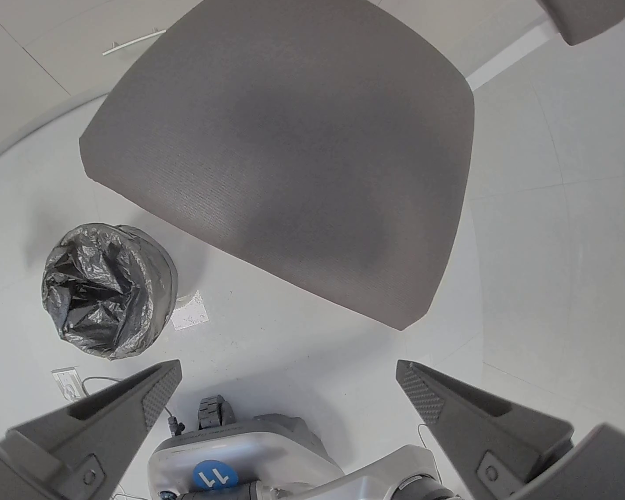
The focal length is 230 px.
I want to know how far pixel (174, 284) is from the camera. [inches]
About 15.3 inches
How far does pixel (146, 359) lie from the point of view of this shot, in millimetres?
About 502 millimetres
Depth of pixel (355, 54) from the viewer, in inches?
About 7.5 inches
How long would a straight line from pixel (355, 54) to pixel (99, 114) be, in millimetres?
About 248 millimetres
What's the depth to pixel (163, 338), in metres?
About 0.521 metres
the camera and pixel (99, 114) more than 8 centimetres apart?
Yes
